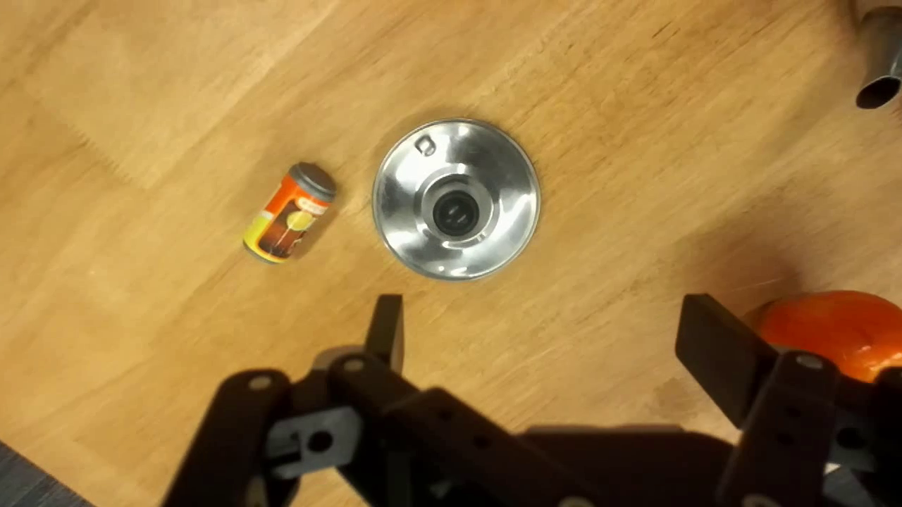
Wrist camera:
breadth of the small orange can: 25 mm
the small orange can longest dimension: 59 mm
